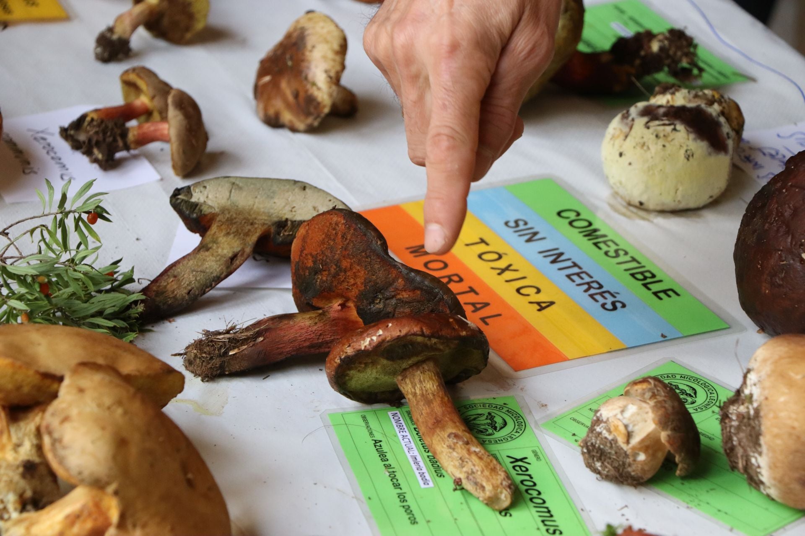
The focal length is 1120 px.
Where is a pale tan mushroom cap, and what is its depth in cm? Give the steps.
Pixel: (304, 76)
Endpoints: (283, 125), (327, 16)
Size in pixels = sqrt((327 - 283)^2 + (125 - 16)^2) = 118 px
Physical size ≈ 6.3 cm
Depth = focal length * physical size / size in pixels = 1120 * 6.3 / 118 = 59.8 cm
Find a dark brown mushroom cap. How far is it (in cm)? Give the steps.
Pixel: (253, 207)
Endpoints: (171, 201), (348, 207)
Size in pixels = sqrt((348 - 171)^2 + (207 - 201)^2) = 177 px
Physical size ≈ 7.7 cm
Depth = focal length * physical size / size in pixels = 1120 * 7.7 / 177 = 48.7 cm
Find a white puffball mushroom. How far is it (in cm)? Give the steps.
Pixel: (672, 149)
Endpoints: (609, 181), (740, 112)
Size in pixels = sqrt((740 - 609)^2 + (181 - 112)^2) = 148 px
Physical size ≈ 7.1 cm
Depth = focal length * physical size / size in pixels = 1120 * 7.1 / 148 = 53.7 cm
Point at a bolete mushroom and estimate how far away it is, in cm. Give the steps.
Pixel: (324, 298)
Endpoints: (184, 366), (404, 264)
Size in pixels = sqrt((404 - 184)^2 + (366 - 264)^2) = 242 px
Physical size ≈ 9.4 cm
Depth = focal length * physical size / size in pixels = 1120 * 9.4 / 242 = 43.5 cm
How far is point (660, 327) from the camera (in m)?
0.490
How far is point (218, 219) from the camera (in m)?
0.484
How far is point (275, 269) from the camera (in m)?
0.510
